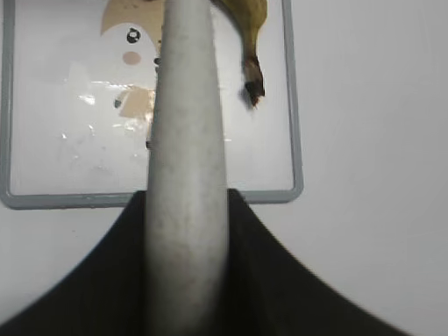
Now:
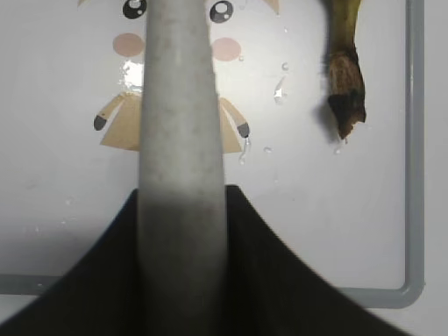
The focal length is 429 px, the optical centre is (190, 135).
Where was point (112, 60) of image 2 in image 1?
[122, 67]
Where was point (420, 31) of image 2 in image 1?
[291, 47]
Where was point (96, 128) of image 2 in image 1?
[115, 107]
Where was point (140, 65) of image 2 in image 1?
[138, 69]
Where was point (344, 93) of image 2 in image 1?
[252, 81]
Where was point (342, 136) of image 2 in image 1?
[254, 105]
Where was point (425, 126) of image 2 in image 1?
[298, 98]
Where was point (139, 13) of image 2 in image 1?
[136, 40]
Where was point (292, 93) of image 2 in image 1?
[225, 83]
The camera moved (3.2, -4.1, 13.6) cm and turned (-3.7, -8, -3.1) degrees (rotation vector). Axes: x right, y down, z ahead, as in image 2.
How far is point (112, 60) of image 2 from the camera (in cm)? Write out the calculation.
In image 1: (122, 67)
Lens distortion: small
With the camera's turn undone = (122, 67) rotated by (3.7, 8, 3.1) degrees = (186, 37)
Disparity in x = 186 − 112 = 74 px
Pixels from centre = 186 − 190 = -4 px
Depth = (focal length × move right − pixels from centre × move ahead) ÷ disparity = (429 × 3.2 − (-4) × 13.6) ÷ 74 = (1372.8 − (-54.4)) ÷ 74 = 1427.2 ÷ 74 = 19.3 cm
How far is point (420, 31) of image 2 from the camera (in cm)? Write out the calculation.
In image 1: (291, 47)
Lens distortion: small
With the camera's turn undone = (291, 47) rotated by (3.7, 8, 3.1) degrees = (365, 21)
Disparity in x = 365 − 420 = -55 px
Pixels from centre = 365 − 190 = 175 px
Depth = (focal length × move right − pixels from centre × move ahead) ÷ disparity = (429 × 3.2 − 175 × 13.6) ÷ (-55) = (1372.8 − 2380) ÷ (-55) = -1007.2 ÷ (-55) = 18.3 cm
